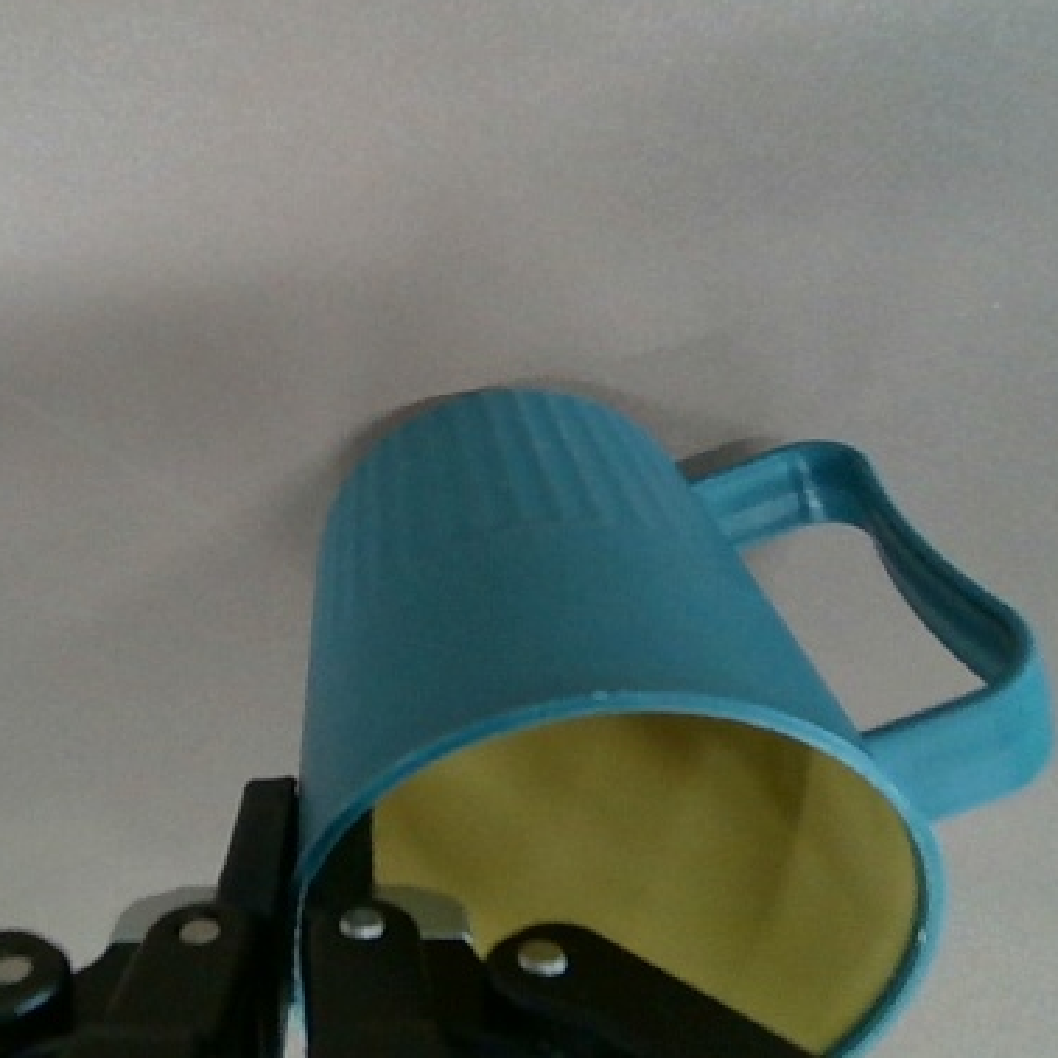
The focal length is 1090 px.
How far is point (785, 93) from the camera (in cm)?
19.1
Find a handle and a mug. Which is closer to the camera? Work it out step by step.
Handle: at (961, 754), depth ≈ 14.3 cm
Mug: at (600, 815), depth ≈ 19.7 cm
Depths: 14.3 < 19.7
Answer: handle
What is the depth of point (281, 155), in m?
0.203
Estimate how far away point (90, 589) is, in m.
0.233
